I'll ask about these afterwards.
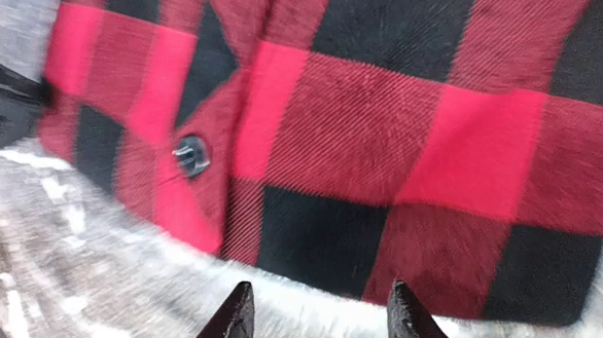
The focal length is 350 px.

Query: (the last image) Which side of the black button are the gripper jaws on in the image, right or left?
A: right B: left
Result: A
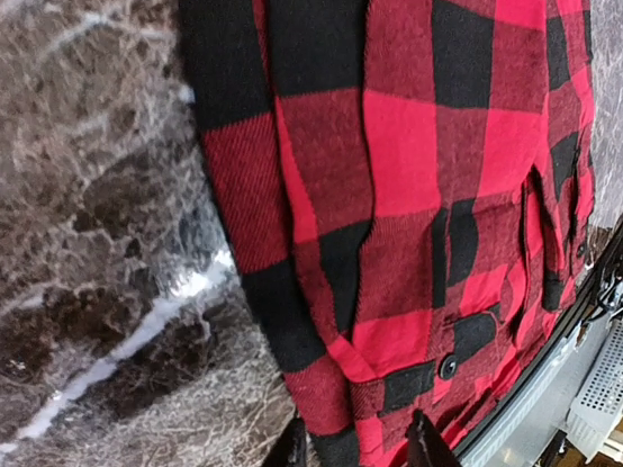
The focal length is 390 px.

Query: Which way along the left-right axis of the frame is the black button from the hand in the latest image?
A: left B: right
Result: B
